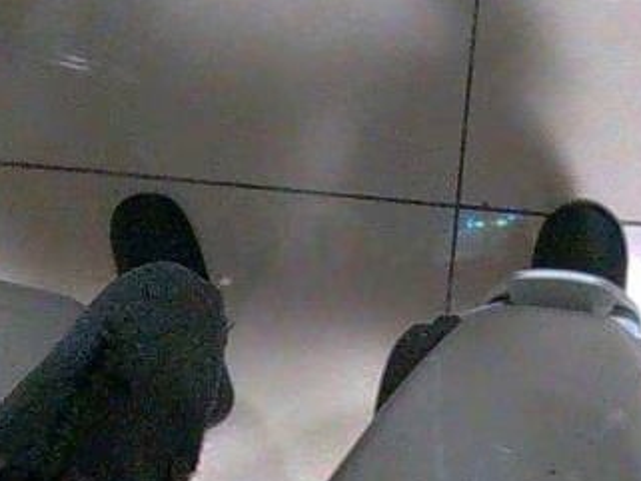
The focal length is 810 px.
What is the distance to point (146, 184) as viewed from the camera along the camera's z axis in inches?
24.95

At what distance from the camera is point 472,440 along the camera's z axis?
0.140m

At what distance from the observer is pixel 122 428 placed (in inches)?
2.98

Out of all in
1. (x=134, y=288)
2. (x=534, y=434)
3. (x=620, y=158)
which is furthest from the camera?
(x=620, y=158)

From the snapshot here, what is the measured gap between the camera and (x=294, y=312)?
615mm

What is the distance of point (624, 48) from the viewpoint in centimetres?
52.8

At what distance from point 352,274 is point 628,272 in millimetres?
199

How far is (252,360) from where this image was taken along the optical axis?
2.057 ft

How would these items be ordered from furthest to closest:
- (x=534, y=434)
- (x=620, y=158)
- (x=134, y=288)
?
(x=620, y=158), (x=534, y=434), (x=134, y=288)

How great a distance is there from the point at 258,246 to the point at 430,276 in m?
0.131

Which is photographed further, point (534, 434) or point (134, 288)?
point (534, 434)

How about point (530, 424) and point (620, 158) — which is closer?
point (530, 424)

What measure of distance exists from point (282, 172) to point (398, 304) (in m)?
0.128

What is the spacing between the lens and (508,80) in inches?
21.69

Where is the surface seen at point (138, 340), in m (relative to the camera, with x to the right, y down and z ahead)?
(-0.018, 0.010, 0.084)

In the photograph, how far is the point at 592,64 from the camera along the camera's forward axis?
1.754ft

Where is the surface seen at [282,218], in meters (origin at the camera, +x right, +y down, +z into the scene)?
(-0.026, -0.016, 0.608)

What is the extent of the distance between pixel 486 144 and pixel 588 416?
0.425 metres

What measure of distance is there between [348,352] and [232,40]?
243 millimetres

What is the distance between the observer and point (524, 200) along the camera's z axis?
557 millimetres

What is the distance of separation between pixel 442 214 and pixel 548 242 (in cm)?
7.9

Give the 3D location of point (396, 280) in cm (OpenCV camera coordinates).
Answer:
(5.6, 2.9, 58.8)
